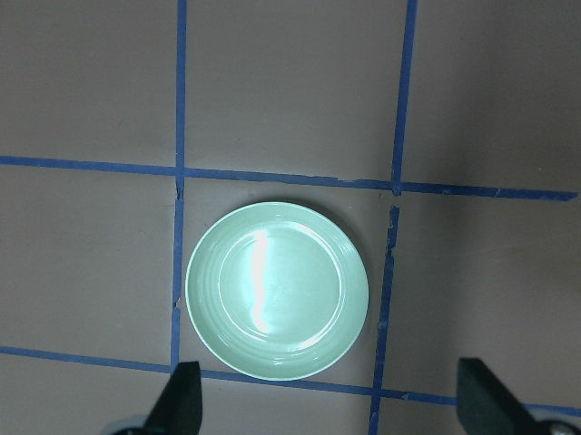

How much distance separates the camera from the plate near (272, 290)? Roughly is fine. 0.48m
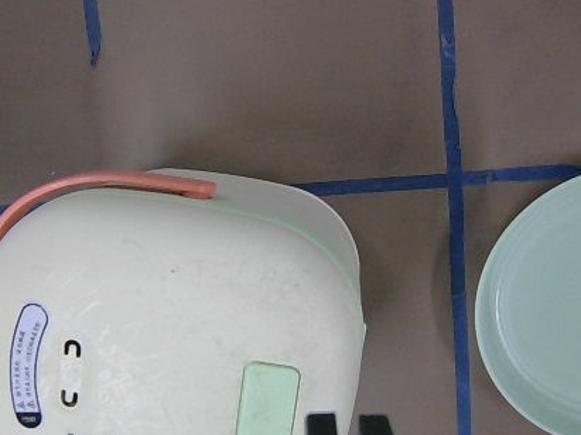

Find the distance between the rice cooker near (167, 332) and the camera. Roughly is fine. 0.30m
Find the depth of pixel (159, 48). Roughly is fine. 0.46m
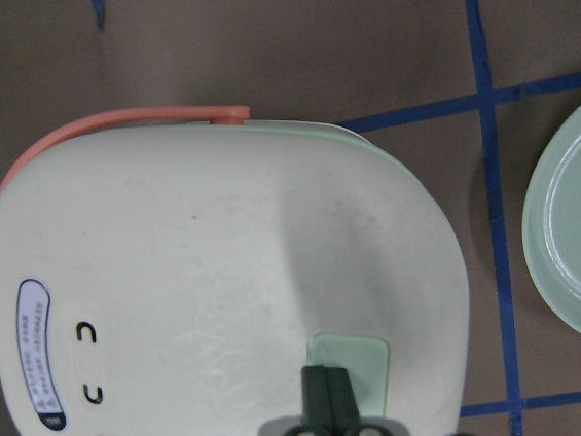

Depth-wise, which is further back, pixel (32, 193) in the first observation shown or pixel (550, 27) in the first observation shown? Pixel (32, 193) in the first observation shown
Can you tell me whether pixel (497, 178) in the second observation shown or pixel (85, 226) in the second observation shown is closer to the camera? Pixel (85, 226) in the second observation shown
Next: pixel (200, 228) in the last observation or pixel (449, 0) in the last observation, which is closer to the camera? Pixel (200, 228) in the last observation
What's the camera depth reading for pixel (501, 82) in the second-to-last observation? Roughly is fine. 0.43m
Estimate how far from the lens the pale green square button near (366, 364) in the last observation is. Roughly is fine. 0.16m
